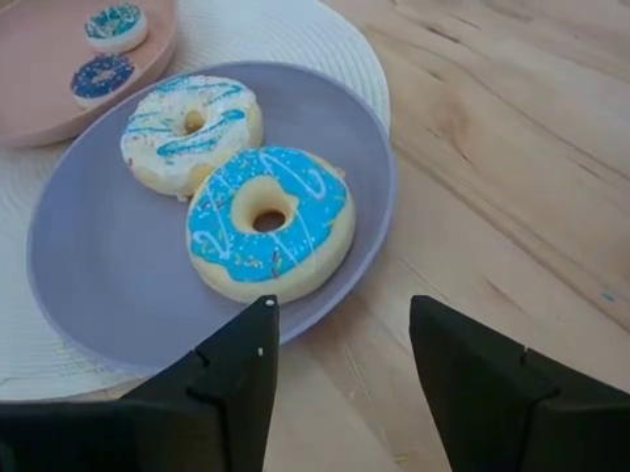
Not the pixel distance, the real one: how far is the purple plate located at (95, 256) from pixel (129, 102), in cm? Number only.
10.3
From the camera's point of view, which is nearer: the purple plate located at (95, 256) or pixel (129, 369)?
pixel (129, 369)
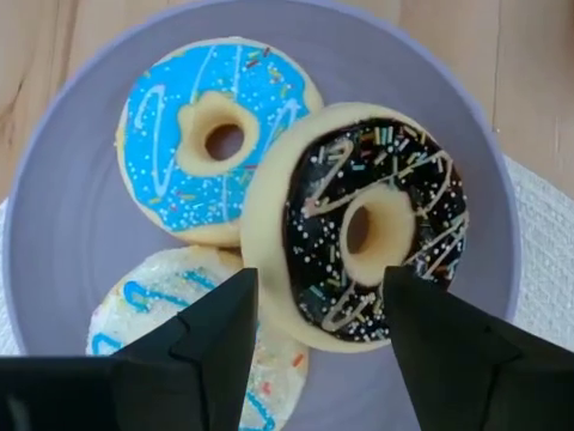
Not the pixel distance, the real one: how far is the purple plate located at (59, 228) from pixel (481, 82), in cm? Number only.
19.0
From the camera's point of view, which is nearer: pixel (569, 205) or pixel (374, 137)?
pixel (374, 137)
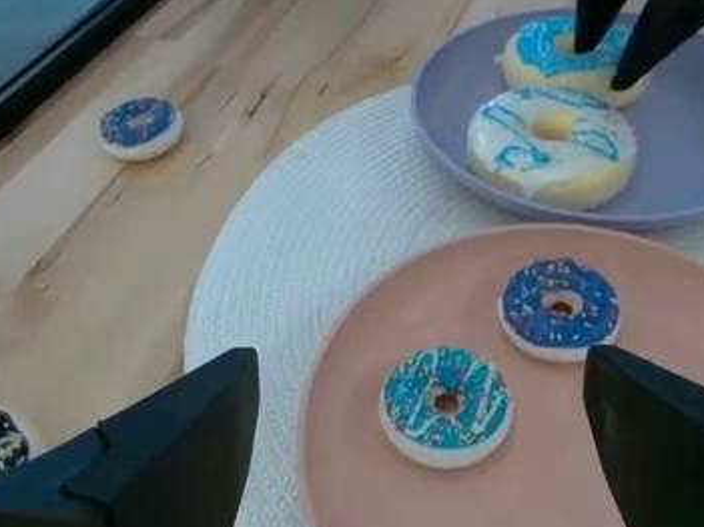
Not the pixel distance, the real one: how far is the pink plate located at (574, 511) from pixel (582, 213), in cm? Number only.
13.0
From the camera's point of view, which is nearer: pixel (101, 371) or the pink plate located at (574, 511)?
pink plate located at (574, 511)
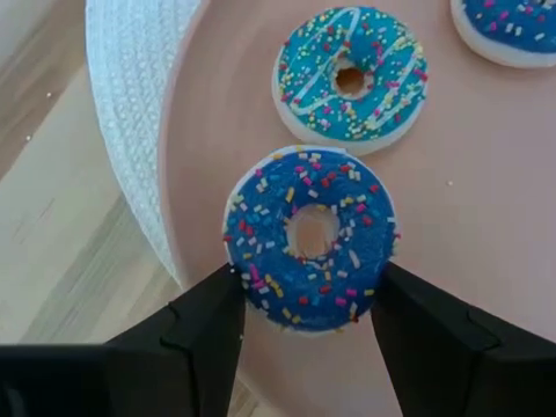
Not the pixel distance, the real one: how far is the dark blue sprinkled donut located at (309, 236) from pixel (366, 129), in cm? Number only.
4.3
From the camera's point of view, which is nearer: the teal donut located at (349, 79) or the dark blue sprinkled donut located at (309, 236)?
dark blue sprinkled donut
